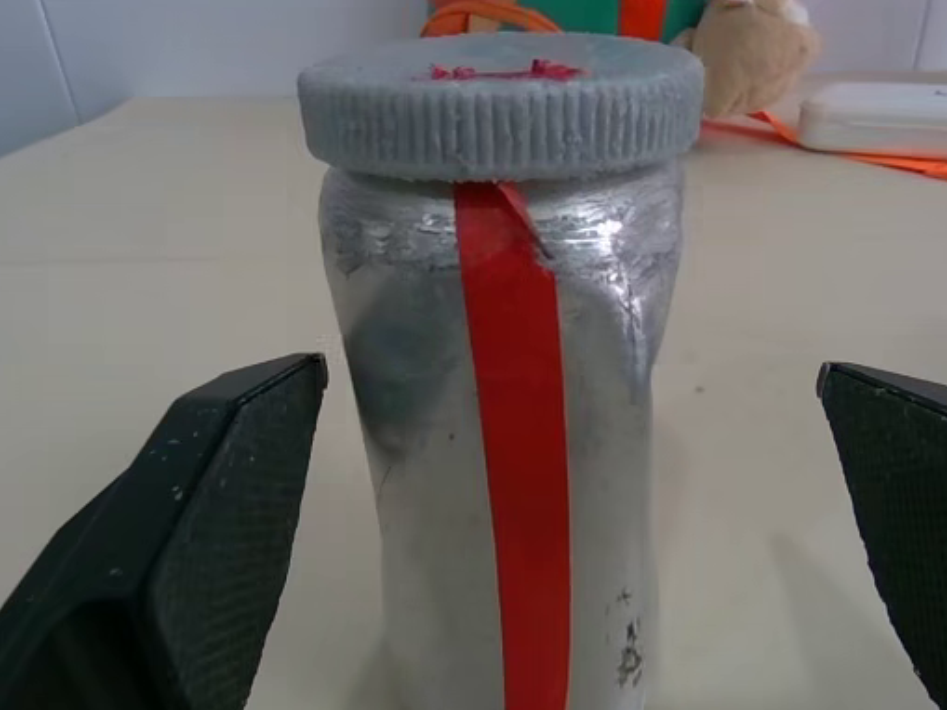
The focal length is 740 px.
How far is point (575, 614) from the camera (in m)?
0.097
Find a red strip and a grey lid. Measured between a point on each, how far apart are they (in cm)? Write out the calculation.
Red strip: at (510, 292), depth ≈ 7.7 cm
Grey lid: at (378, 116), depth ≈ 7.5 cm
Gap in the image plane ≈ 2.2 cm
Depth gap = 7.7 − 7.5 = 0.2 cm
Distance = √(gap in the image plane² + depth gap²) = √(2.2² + 0.2²) = 2.2 cm
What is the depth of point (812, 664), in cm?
12.1
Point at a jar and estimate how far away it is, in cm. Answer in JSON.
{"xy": [501, 222], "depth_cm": 7.6}
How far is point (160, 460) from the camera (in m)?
0.067
